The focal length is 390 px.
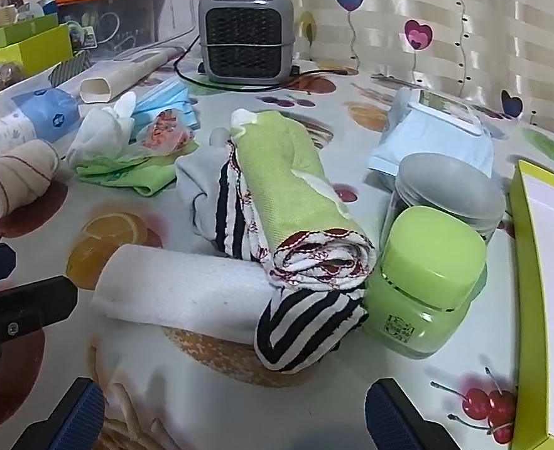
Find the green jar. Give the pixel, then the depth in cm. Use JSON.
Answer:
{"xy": [429, 281], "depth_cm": 15.4}

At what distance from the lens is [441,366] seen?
183 mm

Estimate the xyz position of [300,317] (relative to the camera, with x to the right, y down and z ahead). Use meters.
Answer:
(0.010, 0.039, 0.162)

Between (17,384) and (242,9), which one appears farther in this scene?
(242,9)

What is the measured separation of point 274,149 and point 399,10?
512mm

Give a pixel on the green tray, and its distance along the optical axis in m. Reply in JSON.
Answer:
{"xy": [541, 362], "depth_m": 0.151}

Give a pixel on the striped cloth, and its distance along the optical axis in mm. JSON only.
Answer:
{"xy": [306, 329], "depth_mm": 158}

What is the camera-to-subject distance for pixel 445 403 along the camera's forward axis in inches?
6.51

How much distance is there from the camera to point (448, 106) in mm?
303

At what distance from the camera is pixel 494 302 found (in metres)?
0.220

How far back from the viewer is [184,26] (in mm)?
754

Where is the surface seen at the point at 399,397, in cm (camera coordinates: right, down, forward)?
(3.5, 4.6, 9.6)

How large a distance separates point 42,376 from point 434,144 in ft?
0.966

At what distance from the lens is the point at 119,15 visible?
2.143ft

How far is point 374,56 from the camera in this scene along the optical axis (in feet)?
1.961

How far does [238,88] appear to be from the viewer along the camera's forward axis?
48.8cm

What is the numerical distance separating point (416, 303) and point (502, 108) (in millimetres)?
572

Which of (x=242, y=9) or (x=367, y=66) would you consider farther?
(x=367, y=66)

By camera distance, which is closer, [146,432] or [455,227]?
[146,432]

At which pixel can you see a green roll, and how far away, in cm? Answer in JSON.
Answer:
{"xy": [296, 187], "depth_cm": 17.6}

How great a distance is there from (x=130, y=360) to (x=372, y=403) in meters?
0.124
